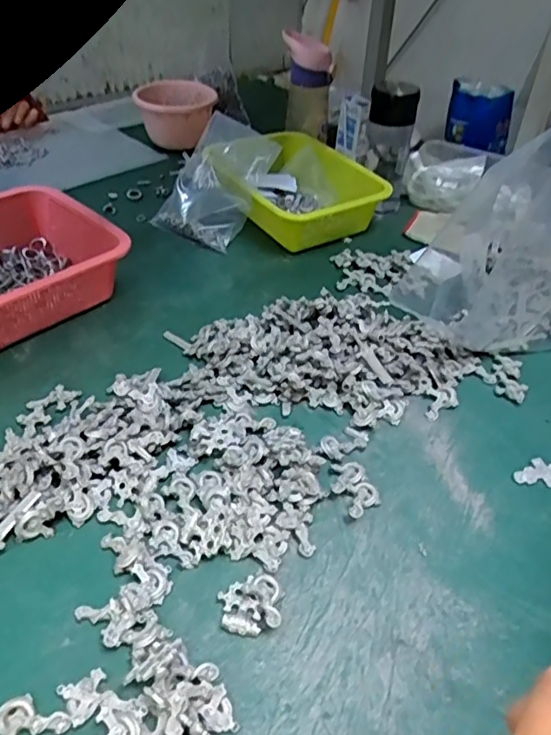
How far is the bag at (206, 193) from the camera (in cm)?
84.8
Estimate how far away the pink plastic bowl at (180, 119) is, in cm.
103.7
